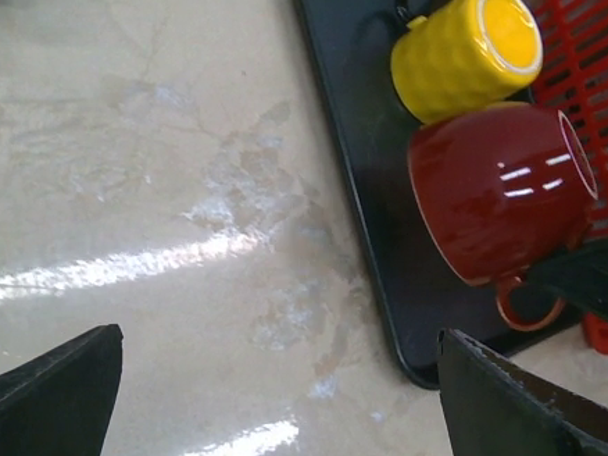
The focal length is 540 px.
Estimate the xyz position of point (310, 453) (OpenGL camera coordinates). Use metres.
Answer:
(0.004, -0.144, -0.339)

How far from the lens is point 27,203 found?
287 mm

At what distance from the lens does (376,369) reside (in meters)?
0.380

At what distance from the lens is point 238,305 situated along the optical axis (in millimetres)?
336

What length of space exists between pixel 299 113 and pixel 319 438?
0.224 meters

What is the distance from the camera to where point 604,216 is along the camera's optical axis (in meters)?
0.472

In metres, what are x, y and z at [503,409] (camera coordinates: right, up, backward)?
(0.037, -0.034, -0.098)

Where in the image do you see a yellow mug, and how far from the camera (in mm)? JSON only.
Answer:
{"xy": [468, 43], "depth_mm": 387}

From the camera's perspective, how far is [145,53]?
1.122 feet

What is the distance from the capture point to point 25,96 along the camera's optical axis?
0.982ft

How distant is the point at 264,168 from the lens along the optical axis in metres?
0.368

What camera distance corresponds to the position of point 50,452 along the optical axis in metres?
0.104

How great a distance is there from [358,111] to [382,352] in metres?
0.183

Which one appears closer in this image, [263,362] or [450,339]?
[450,339]

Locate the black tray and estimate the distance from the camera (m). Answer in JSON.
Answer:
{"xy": [340, 36], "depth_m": 0.430}

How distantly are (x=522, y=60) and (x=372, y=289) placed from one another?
0.658 ft

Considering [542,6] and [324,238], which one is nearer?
[324,238]

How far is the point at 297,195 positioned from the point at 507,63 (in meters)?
0.178

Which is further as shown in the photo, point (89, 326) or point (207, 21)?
point (207, 21)
